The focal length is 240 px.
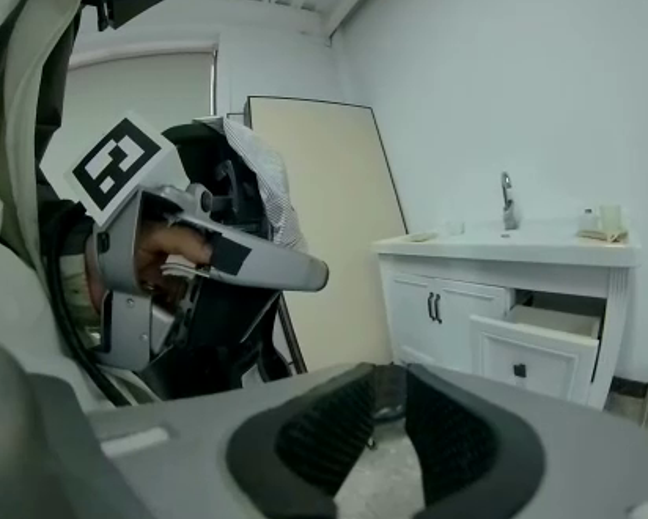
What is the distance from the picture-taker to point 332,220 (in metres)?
1.377

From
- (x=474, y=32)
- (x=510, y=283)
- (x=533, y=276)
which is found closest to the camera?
(x=533, y=276)

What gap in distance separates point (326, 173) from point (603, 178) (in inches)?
54.53

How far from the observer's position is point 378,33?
1.338 m

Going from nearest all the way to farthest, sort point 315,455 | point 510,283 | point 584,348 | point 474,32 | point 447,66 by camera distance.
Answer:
point 315,455
point 584,348
point 510,283
point 474,32
point 447,66

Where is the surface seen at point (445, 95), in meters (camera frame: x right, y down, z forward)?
(0.610, -0.904, 1.002)

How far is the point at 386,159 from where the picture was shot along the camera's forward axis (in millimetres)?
1568

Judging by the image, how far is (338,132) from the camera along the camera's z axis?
58.17 inches

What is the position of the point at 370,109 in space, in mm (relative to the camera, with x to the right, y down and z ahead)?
(300, -1144, 1596)

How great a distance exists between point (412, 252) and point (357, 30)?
204.4 cm

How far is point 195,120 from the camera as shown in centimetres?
41.9

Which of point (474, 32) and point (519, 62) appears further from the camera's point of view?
point (474, 32)

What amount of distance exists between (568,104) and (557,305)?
792mm

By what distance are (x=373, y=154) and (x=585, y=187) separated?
1287 millimetres

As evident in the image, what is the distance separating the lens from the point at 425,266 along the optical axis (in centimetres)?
85.3

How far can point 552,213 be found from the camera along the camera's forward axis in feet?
2.197

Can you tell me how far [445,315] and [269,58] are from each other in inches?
91.47

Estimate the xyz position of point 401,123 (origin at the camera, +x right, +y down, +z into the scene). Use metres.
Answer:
(0.471, -0.900, 1.360)

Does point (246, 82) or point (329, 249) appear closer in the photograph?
point (329, 249)

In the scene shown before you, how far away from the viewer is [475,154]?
94.4 centimetres

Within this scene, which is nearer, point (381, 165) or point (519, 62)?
point (519, 62)

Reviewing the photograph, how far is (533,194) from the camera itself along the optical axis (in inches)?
28.68

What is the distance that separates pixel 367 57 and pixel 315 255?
63.43 inches
